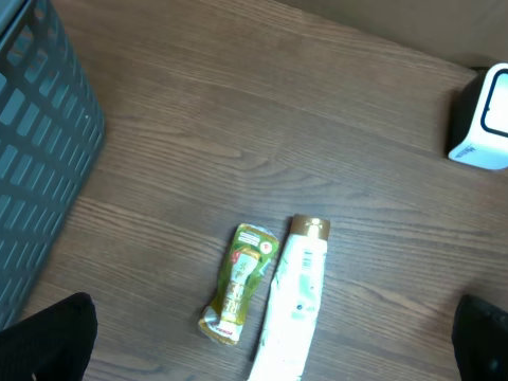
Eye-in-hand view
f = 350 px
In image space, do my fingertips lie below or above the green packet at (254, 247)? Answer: below
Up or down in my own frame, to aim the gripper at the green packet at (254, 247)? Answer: down
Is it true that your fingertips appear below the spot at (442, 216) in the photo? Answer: yes
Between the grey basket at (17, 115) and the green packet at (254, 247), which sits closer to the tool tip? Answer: grey basket
